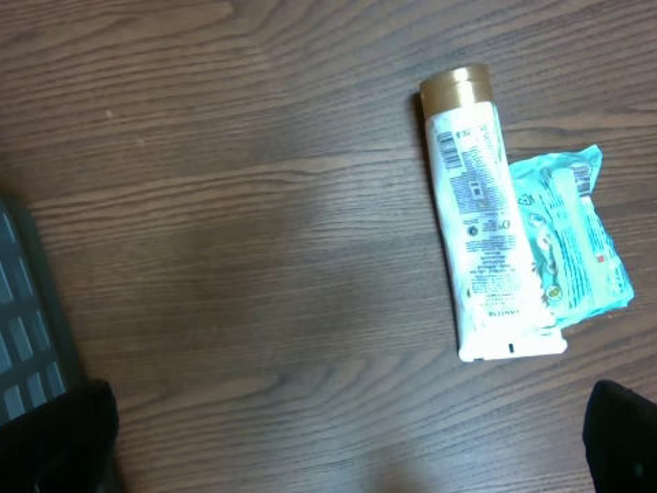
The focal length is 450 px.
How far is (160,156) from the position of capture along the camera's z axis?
1.111 feet

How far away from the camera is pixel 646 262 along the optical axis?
0.342 m

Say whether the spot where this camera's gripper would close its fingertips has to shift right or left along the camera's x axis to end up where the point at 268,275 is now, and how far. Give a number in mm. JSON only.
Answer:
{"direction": "left", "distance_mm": 48}

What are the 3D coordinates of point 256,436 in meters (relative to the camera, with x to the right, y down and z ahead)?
(-0.057, 0.151, 0.356)

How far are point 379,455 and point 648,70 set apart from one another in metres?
0.367

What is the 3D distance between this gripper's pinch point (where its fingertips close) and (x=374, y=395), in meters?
0.273

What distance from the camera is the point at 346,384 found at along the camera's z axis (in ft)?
1.154

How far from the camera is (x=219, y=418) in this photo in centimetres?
35.5

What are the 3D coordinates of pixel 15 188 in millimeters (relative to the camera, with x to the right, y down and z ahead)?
(-236, -44, 341)

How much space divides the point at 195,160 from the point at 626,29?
34.3cm

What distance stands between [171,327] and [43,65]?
218 mm

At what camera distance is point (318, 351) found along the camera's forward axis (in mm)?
350

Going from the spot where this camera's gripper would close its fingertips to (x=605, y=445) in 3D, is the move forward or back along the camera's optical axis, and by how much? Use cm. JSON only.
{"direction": "back", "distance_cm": 1.7}

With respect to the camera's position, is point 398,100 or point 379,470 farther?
point 379,470

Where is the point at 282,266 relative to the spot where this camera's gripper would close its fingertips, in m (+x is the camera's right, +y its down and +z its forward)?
(-0.037, -0.019, 0.250)

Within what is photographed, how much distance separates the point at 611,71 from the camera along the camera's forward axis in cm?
33.1

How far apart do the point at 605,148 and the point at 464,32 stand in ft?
0.463

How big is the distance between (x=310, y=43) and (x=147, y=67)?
123 millimetres

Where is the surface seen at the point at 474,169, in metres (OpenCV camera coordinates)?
(0.098, -0.052, 0.295)

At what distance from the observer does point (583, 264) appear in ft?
1.025

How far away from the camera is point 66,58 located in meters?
0.334

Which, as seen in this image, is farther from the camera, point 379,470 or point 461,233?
point 379,470

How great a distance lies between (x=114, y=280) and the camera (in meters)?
0.346

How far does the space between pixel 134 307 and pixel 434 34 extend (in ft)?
1.013

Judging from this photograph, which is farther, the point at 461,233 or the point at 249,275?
the point at 249,275
